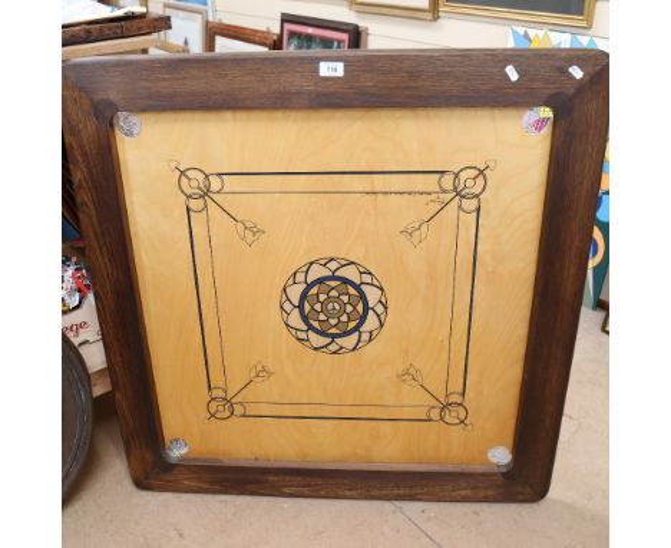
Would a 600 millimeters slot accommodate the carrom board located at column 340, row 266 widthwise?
Nope.
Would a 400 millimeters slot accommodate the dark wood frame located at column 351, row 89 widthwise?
Nope.
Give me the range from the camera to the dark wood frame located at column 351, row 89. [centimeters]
162.6 centimeters.
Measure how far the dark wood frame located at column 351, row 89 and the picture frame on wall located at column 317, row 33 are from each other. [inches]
50.1 inches.
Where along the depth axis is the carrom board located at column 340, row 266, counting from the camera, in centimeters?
179.2 centimeters.
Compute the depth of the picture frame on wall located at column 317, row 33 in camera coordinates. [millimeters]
2837 millimeters.
